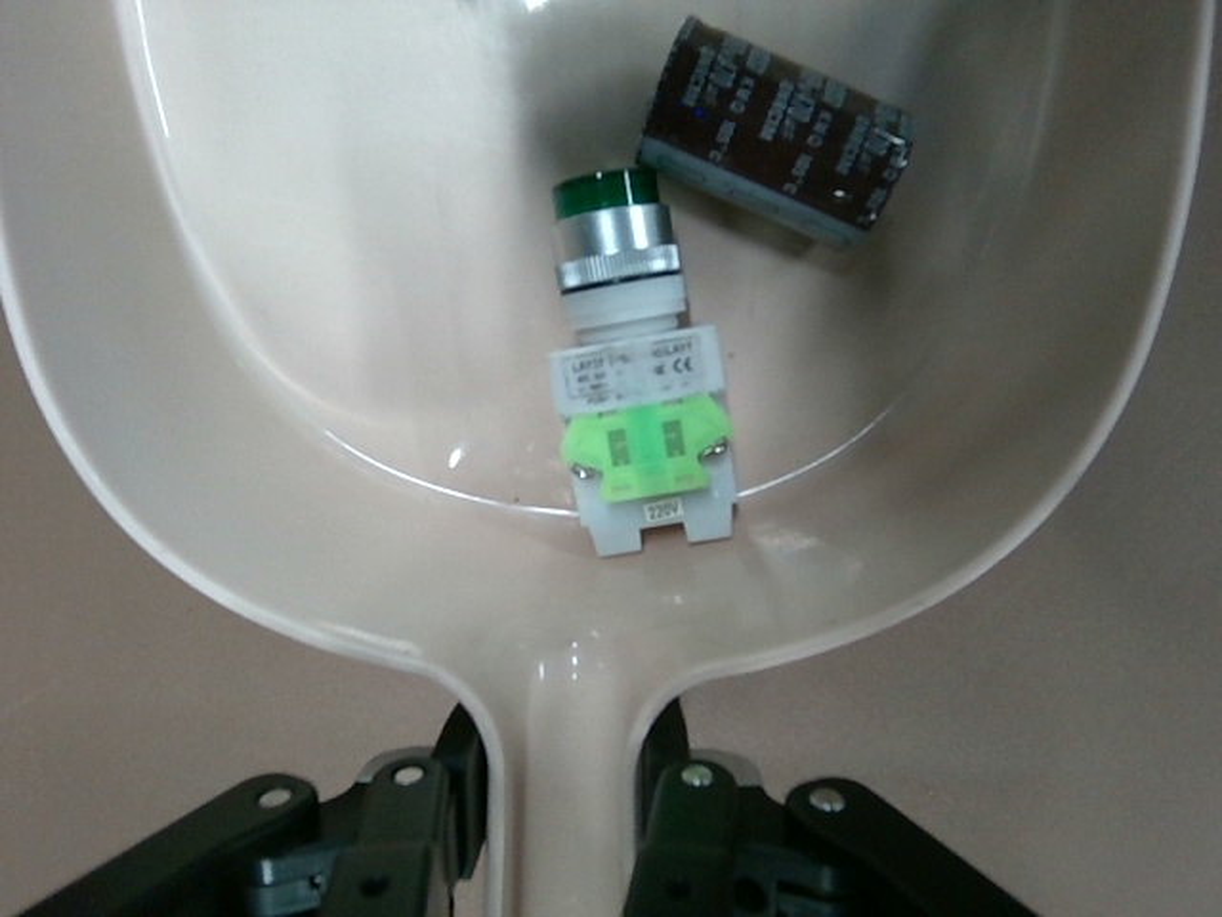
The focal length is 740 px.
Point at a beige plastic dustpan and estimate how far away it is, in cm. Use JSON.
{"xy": [231, 383], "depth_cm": 18.9}
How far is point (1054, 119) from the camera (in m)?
0.172
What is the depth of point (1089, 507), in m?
0.189
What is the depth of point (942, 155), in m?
0.189
